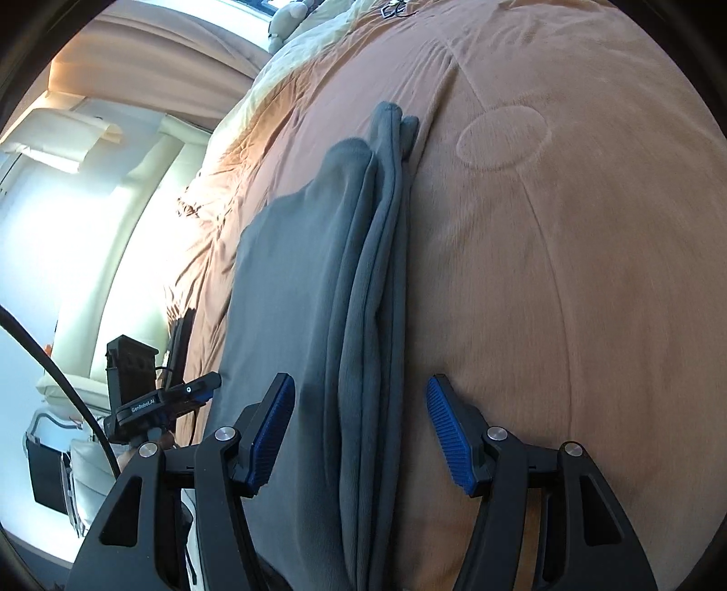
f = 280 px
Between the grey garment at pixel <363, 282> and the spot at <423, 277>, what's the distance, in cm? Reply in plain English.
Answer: I'd say 2.9 centimeters.
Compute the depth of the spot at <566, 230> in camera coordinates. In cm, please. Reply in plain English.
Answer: It's about 8.4 centimeters away.
